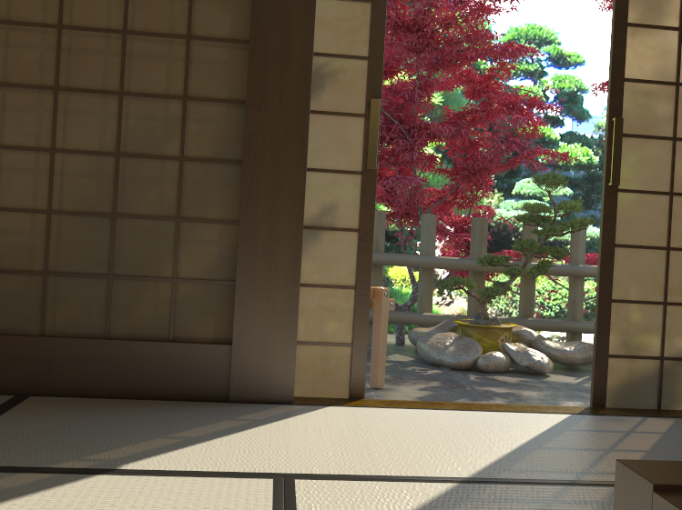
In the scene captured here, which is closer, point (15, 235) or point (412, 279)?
point (15, 235)

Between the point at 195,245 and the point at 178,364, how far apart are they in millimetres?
490

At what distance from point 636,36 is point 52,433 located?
114 inches

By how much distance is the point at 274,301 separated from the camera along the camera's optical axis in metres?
3.29

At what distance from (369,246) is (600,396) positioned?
4.08 feet

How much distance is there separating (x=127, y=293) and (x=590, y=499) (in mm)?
1991

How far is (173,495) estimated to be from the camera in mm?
2084

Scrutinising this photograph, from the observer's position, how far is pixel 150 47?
10.9 ft

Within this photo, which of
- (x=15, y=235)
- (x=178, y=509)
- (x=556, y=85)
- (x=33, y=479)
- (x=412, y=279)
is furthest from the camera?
(x=556, y=85)

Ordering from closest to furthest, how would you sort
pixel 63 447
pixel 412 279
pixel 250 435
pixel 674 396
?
pixel 63 447
pixel 250 435
pixel 674 396
pixel 412 279

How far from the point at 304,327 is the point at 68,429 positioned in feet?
3.68

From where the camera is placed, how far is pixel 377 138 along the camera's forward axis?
345cm

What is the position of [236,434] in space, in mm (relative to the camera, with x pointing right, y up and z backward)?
(-352, -604, -2744)

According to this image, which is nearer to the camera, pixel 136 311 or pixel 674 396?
pixel 136 311

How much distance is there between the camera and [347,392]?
3.52 metres

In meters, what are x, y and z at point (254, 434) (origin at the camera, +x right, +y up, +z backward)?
(-0.29, -0.61, -2.76)

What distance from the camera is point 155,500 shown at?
2035mm

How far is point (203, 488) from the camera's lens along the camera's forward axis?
84.5 inches

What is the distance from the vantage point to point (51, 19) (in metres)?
3.28

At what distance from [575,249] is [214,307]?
12.2ft

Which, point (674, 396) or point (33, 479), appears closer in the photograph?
point (33, 479)

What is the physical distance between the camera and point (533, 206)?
5297 millimetres

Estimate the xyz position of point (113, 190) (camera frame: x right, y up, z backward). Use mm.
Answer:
(-926, 264, -3320)
